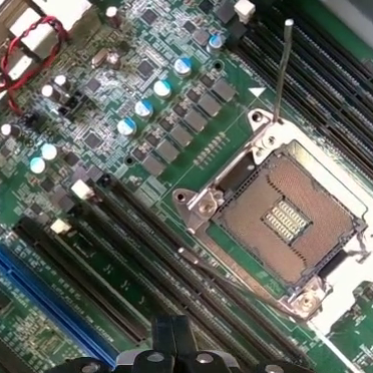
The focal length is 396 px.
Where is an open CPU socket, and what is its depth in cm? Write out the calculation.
Location: (290, 223)
Edges: (257, 258), (343, 166)
Apparent span = √((343 - 257)² + (258 - 166)²) = 126 px
Real span ≈ 6.4 cm
Distance = focal length × real span / apparent span = 396 × 6.4 / 126 = 20.1 cm
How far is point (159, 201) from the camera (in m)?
0.208
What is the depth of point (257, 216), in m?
0.203
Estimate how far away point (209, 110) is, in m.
0.197
